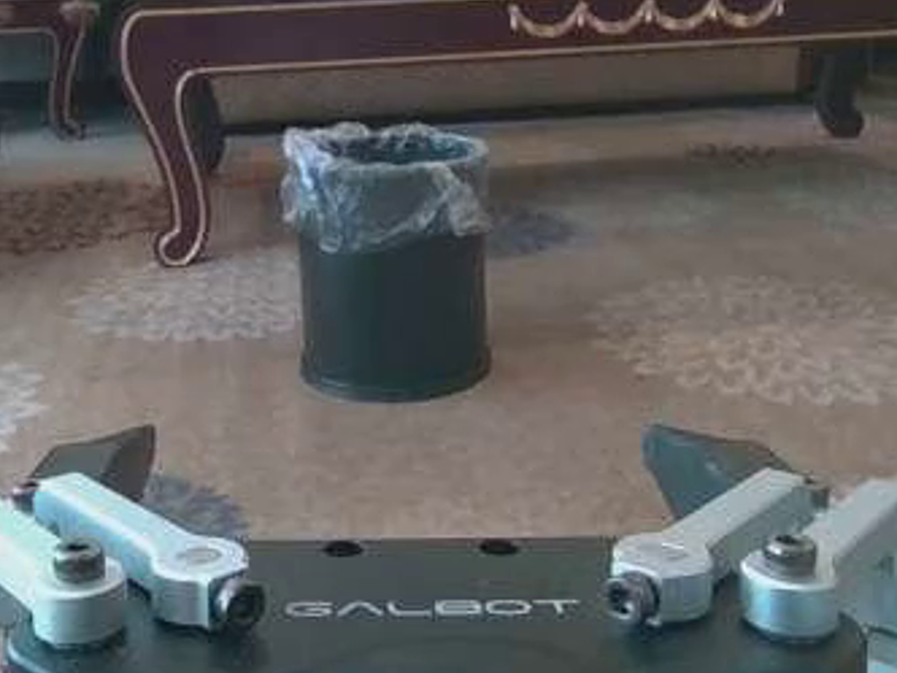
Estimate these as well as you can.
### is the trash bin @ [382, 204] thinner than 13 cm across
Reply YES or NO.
NO

